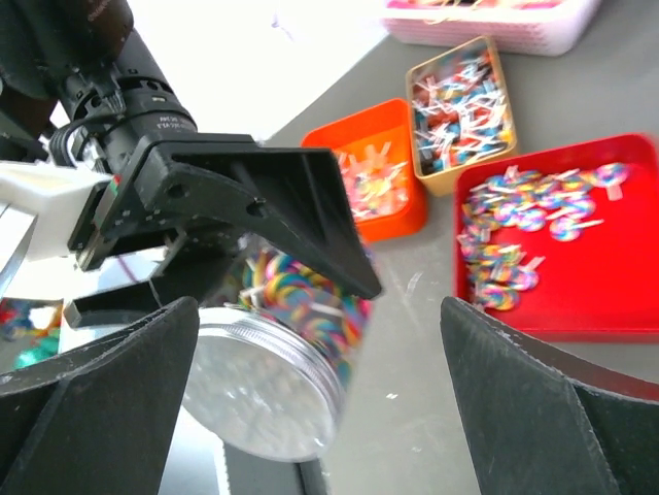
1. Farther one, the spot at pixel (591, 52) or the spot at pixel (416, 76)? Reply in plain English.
It would be the spot at pixel (416, 76).
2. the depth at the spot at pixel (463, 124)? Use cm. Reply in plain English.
52.9 centimetres.
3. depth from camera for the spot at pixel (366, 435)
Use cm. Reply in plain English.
About 47.3 centimetres from the camera.
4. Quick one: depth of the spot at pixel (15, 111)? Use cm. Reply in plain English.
Roughly 20.8 centimetres.
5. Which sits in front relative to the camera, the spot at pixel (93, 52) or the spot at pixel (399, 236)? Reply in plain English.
It looks like the spot at pixel (93, 52) is nearer.
